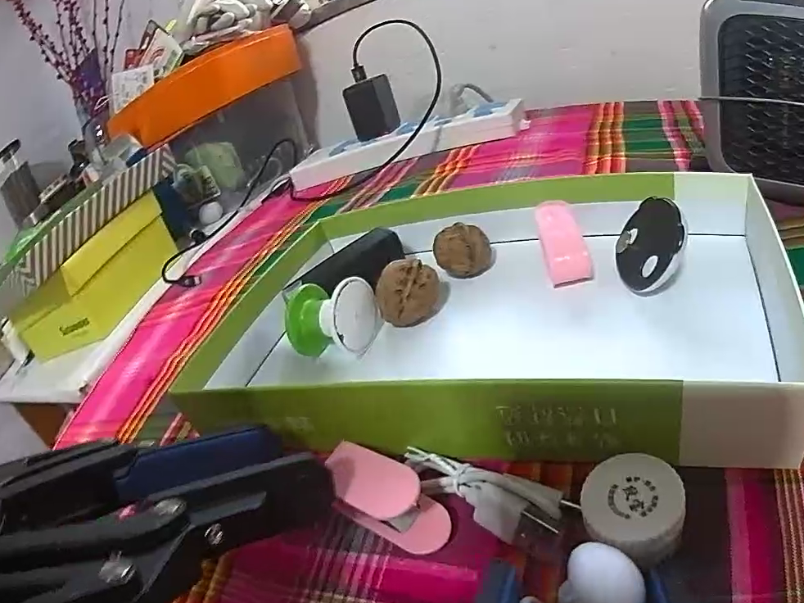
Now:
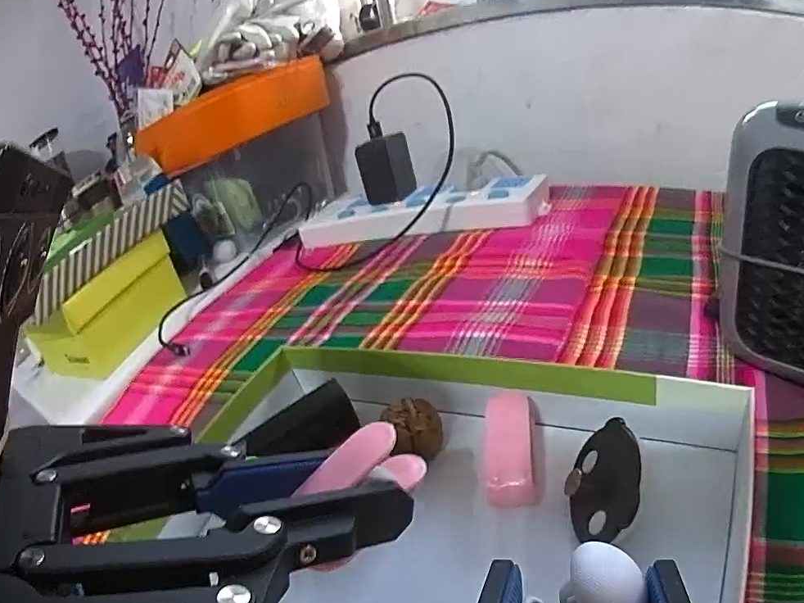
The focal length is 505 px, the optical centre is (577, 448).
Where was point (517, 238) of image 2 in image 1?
[506, 145]
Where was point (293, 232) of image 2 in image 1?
[282, 180]
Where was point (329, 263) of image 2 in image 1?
[328, 191]
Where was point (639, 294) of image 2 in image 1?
[630, 161]
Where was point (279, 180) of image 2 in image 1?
[258, 143]
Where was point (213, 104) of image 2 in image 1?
[195, 72]
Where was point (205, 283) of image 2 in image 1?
[199, 237]
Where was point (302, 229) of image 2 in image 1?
[293, 172]
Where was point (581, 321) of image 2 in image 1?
hidden
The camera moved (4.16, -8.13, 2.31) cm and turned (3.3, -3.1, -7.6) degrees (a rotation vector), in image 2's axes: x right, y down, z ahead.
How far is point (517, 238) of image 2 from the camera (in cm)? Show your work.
Same point in image 1: (506, 145)
Lens distortion: too large to triangulate
Depth by eye ≈ 37.7 cm
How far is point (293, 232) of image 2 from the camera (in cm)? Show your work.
Same point in image 1: (282, 180)
Lens distortion: too large to triangulate
Depth by eye ≈ 49.5 cm
